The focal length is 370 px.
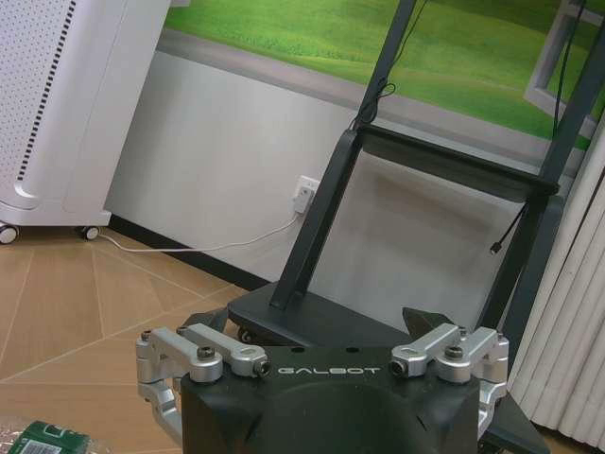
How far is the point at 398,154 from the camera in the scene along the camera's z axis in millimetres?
1000

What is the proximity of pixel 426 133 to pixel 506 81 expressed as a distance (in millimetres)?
269

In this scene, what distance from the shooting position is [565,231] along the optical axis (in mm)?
951

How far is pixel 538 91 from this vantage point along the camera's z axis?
1.078 metres

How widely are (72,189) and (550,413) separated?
4.531 ft

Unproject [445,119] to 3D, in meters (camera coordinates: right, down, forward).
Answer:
(0.452, -0.341, 1.133)

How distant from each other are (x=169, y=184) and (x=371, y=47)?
0.834 metres

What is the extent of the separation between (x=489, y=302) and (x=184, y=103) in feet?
3.847

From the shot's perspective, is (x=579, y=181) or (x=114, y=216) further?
(x=114, y=216)

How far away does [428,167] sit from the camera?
102.1 cm

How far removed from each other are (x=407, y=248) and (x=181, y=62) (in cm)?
101.8

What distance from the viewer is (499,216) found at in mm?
1104

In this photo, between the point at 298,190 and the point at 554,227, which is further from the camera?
the point at 298,190

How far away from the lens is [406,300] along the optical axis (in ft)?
3.811

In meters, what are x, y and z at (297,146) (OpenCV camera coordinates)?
(-0.005, -0.281, 1.235)

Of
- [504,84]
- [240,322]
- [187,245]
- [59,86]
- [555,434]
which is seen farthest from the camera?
[187,245]

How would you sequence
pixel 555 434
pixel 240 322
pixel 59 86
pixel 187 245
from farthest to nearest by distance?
pixel 187 245, pixel 555 434, pixel 59 86, pixel 240 322

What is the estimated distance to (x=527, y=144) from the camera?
1.087 metres

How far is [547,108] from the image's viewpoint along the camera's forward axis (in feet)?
3.526

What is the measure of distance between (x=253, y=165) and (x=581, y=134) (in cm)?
99.2

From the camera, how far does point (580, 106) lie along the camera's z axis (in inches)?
36.77

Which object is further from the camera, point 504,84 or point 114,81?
point 504,84

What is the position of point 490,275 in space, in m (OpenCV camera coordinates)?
(0.577, 0.137, 1.112)
